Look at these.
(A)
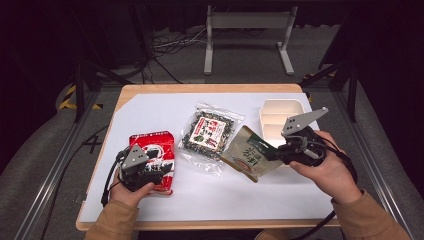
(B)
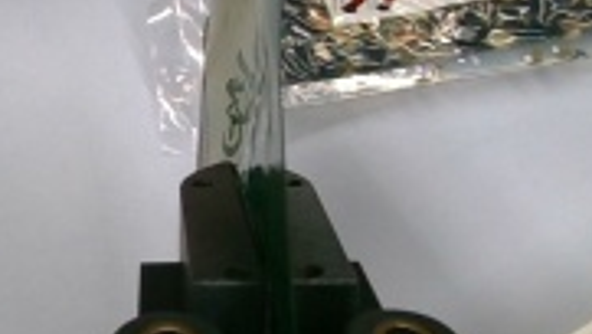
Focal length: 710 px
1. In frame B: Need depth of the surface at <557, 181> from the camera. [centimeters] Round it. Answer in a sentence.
The surface at <557, 181> sits about 32 cm away.
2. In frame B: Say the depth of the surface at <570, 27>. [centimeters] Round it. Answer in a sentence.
I'd estimate 34 cm.
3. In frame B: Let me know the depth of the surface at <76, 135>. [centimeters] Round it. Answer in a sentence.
I'd say 31 cm.
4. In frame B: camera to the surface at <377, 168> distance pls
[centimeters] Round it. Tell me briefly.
Maybe 32 cm.
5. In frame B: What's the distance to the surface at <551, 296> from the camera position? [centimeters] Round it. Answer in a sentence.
The camera is 30 cm from the surface at <551, 296>.
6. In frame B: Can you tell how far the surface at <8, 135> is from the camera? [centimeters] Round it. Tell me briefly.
31 cm or so.
